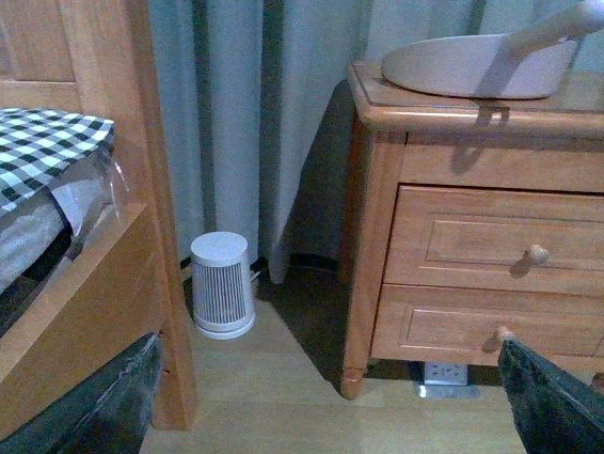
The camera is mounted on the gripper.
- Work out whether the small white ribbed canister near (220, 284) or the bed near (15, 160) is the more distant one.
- I'd go with the small white ribbed canister.
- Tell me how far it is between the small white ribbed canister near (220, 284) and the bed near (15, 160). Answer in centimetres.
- They're about 54.6 cm apart.
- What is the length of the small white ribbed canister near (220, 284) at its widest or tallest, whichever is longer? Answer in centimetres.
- Best guess, 22.4 cm.
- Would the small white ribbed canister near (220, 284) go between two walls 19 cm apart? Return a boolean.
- true
